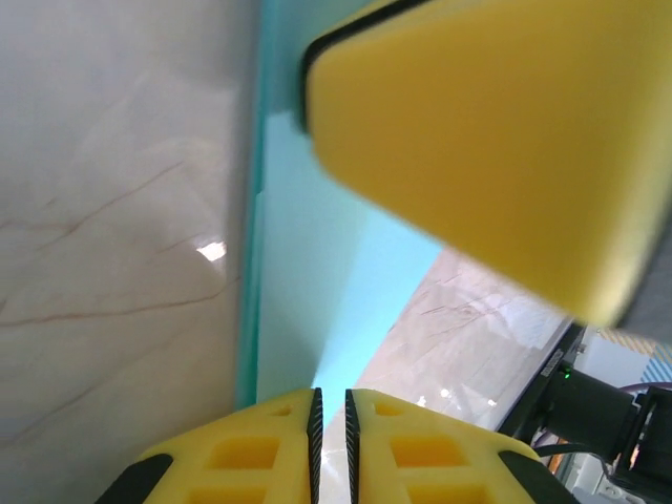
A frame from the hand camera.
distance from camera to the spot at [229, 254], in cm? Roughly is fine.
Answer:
7 cm
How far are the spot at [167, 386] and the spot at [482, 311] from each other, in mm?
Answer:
150 mm
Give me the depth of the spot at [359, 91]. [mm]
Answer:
45 mm
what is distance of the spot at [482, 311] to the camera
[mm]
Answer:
185 mm
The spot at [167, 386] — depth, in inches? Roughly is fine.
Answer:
3 in
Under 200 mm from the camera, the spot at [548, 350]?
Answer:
No
